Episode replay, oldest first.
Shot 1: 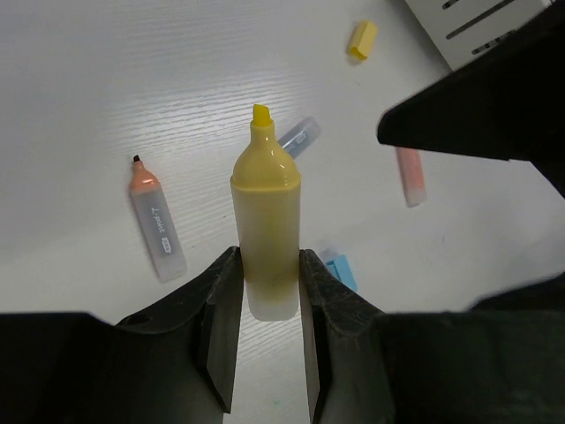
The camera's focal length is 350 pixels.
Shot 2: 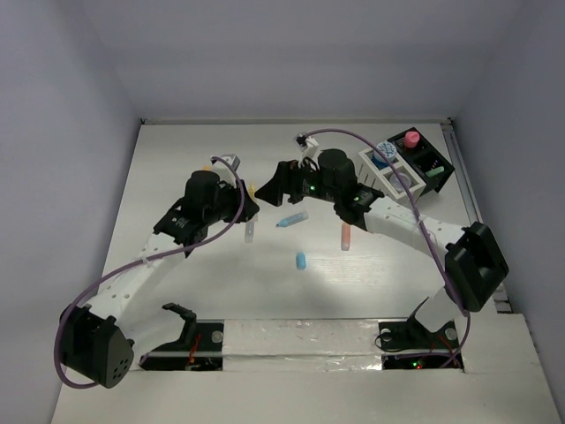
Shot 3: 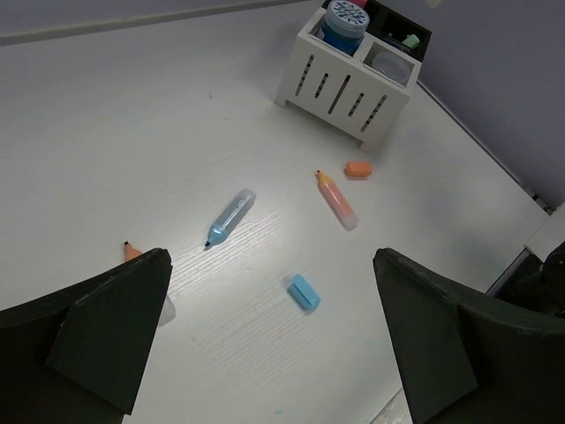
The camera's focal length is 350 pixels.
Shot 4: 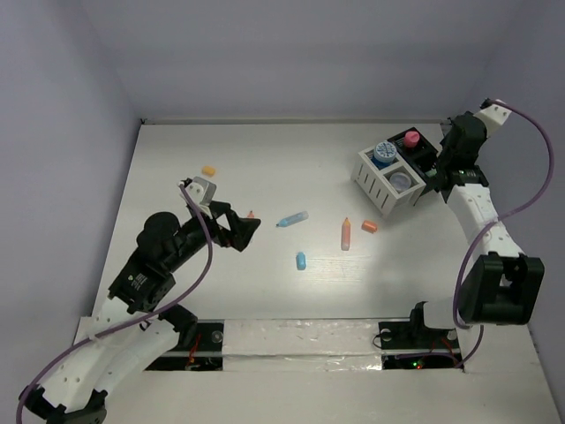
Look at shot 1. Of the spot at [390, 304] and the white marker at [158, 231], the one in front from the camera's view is the white marker at [158, 231].
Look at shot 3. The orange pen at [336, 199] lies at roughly 20.2 in from the camera.
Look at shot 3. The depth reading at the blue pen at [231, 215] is 17.8 in.
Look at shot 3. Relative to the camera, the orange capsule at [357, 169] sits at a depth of 21.7 in.
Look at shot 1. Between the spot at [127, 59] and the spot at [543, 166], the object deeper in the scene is the spot at [127, 59].
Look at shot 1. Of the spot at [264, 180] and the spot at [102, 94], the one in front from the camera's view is the spot at [264, 180].
